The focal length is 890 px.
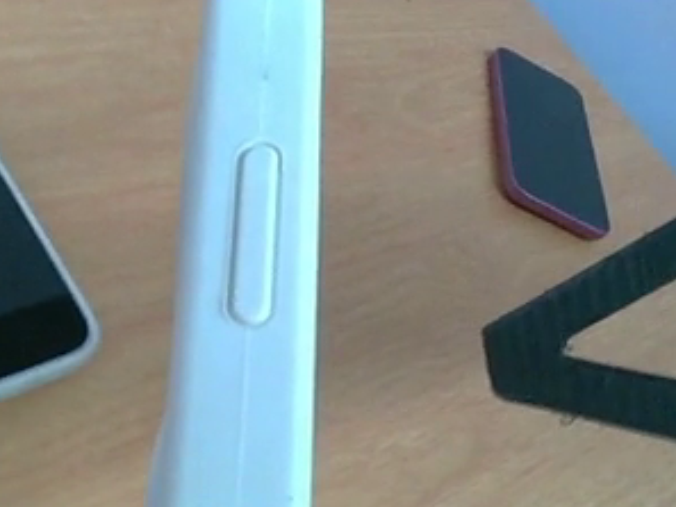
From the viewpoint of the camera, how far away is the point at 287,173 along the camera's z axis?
0.260ft

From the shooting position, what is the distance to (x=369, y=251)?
433 mm

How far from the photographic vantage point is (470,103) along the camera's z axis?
563mm

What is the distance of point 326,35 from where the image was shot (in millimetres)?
528

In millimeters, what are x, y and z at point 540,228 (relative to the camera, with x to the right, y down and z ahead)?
(111, -13, 519)

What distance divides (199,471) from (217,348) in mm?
10

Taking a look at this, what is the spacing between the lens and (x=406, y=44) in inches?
22.34

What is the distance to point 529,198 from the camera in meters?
0.52

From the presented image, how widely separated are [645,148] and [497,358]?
1.647ft

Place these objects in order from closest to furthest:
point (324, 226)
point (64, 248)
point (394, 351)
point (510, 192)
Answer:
point (64, 248), point (394, 351), point (324, 226), point (510, 192)

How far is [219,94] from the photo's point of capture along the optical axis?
0.270 feet

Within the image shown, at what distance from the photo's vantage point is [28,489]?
0.896 ft

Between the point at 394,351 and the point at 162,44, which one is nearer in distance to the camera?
the point at 394,351

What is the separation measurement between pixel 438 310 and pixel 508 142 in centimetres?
15.2

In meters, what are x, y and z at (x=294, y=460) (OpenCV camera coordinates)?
(-0.003, 0.016, 0.067)

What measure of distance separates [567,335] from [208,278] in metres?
0.12

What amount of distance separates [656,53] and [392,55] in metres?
0.23

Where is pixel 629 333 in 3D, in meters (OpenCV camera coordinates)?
(0.154, 0.044, 0.500)

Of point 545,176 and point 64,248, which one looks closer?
point 64,248

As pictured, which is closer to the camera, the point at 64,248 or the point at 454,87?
the point at 64,248

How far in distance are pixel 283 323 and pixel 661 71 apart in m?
0.66

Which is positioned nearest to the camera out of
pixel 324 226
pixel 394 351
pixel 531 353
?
pixel 531 353

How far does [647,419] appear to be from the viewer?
0.17 m
